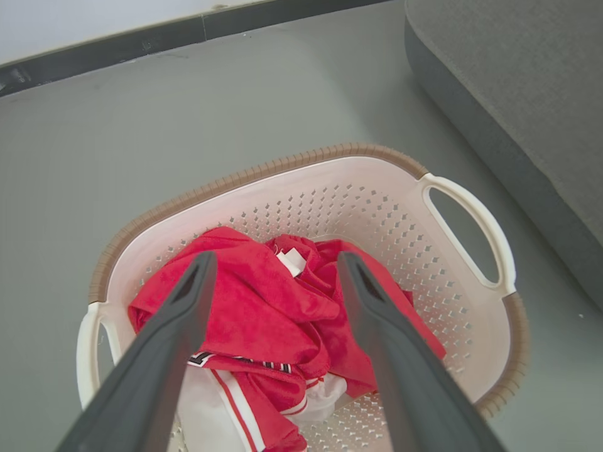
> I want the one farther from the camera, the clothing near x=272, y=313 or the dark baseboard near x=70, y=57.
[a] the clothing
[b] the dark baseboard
[b] the dark baseboard
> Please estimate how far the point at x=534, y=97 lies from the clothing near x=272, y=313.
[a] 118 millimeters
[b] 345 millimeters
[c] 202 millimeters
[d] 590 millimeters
[b] 345 millimeters
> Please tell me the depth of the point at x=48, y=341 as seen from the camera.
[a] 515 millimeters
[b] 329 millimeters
[b] 329 millimeters
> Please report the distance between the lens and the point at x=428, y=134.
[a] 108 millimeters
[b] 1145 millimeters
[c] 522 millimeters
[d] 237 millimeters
[c] 522 millimeters
